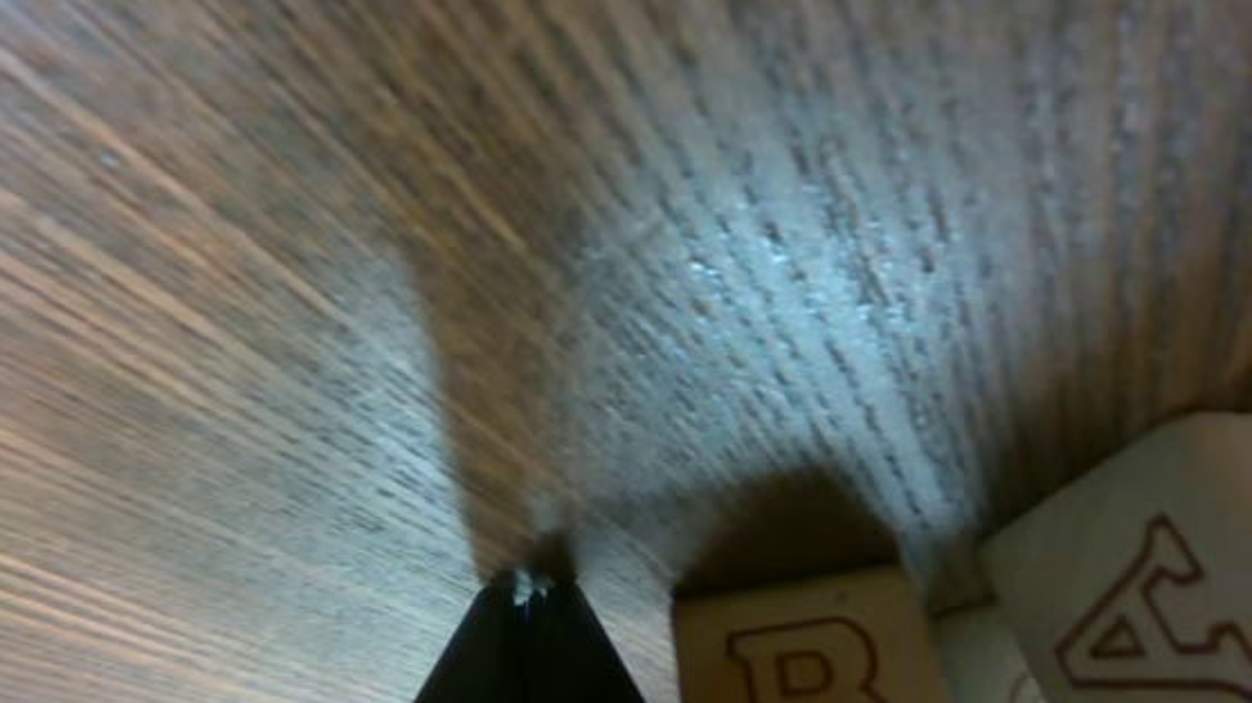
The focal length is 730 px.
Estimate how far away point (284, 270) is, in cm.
5.0
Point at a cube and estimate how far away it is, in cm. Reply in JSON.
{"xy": [814, 688], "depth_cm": 8.3}
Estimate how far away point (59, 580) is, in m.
0.092
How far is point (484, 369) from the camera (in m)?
0.059
